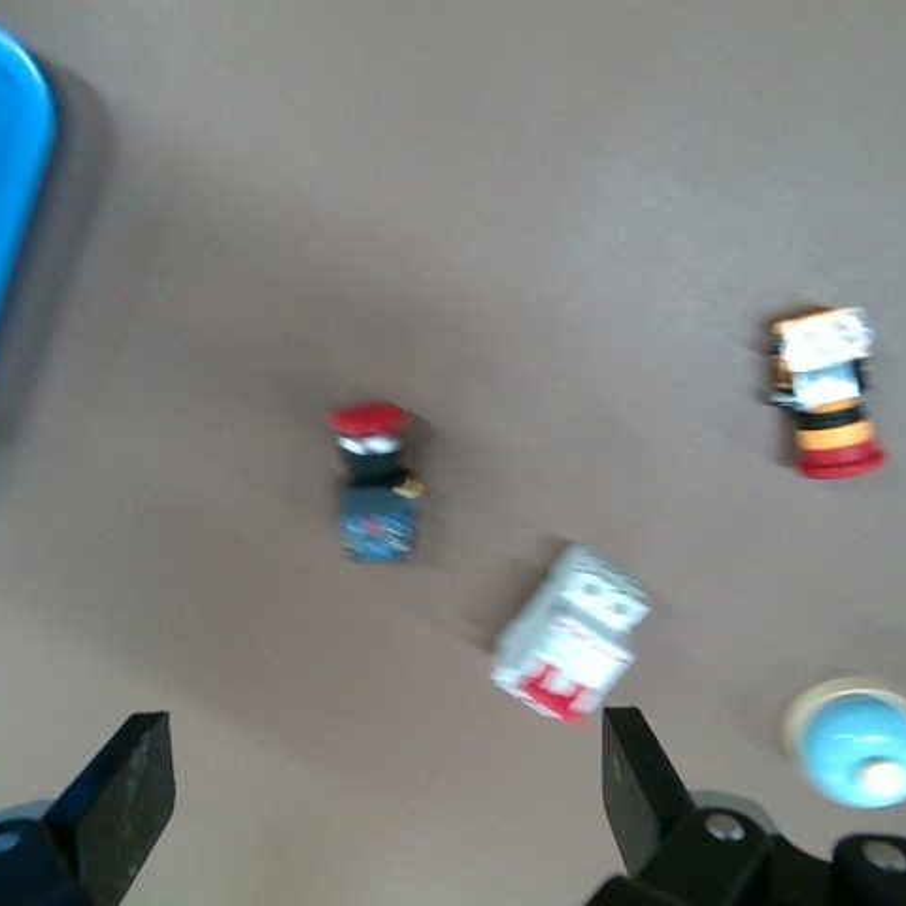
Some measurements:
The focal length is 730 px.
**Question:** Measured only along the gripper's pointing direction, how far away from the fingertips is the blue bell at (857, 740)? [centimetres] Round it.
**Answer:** 18

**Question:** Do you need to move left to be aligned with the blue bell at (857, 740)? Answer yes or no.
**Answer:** No

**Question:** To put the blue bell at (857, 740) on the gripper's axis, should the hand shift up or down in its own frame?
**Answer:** down

